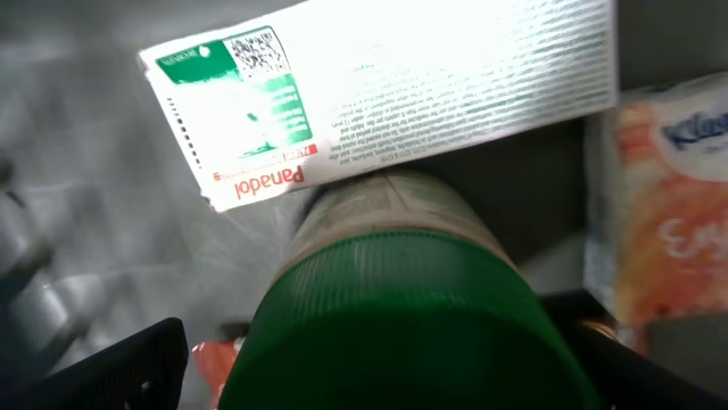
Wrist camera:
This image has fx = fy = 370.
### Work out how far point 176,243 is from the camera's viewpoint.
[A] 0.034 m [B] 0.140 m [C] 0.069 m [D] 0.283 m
[B] 0.140 m

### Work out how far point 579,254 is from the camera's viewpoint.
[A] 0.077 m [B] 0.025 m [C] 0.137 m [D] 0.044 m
[C] 0.137 m

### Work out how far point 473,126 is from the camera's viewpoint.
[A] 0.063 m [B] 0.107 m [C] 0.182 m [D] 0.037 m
[B] 0.107 m

